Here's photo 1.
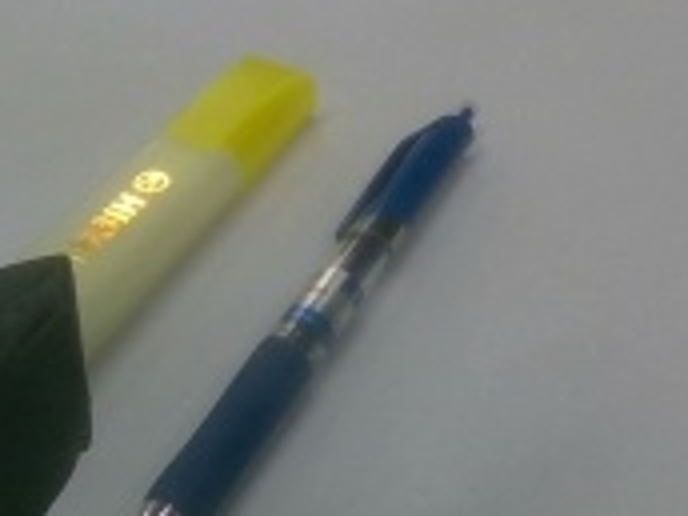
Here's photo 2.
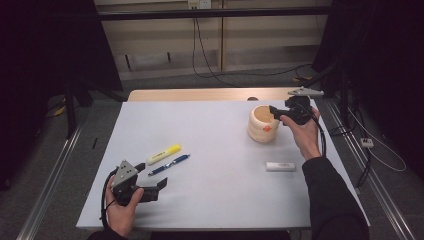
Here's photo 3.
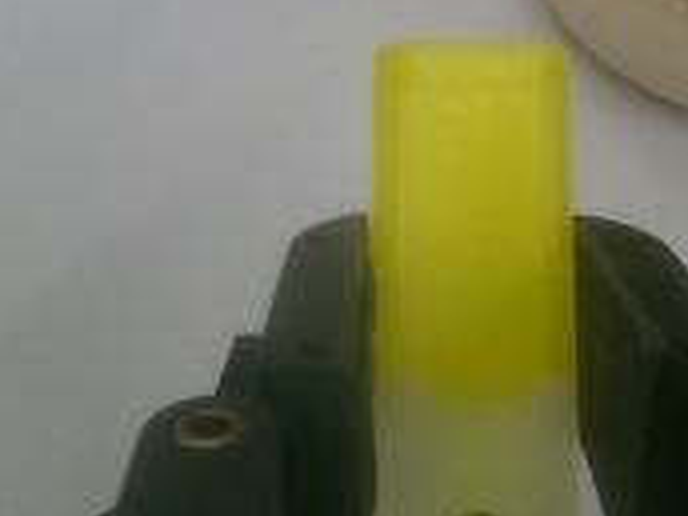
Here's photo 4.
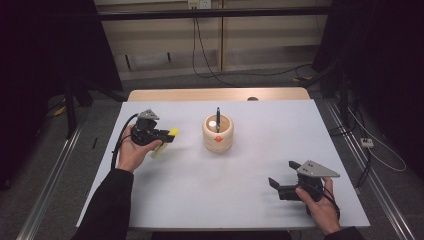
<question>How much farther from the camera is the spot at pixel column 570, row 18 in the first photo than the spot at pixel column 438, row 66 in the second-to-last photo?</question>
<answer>0.190 meters</answer>
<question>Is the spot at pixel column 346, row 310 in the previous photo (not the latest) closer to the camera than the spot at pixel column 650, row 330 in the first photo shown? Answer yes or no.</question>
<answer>Yes</answer>
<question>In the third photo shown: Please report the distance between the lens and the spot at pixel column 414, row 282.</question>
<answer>Around 0.085 meters</answer>
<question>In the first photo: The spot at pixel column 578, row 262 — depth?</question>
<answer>Around 0.201 meters</answer>
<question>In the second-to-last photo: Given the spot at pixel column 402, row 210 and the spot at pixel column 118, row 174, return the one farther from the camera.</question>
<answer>The spot at pixel column 118, row 174</answer>
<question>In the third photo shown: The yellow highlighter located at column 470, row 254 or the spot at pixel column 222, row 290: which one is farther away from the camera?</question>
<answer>The spot at pixel column 222, row 290</answer>
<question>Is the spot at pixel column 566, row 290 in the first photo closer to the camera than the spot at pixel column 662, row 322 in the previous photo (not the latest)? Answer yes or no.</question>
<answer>No</answer>
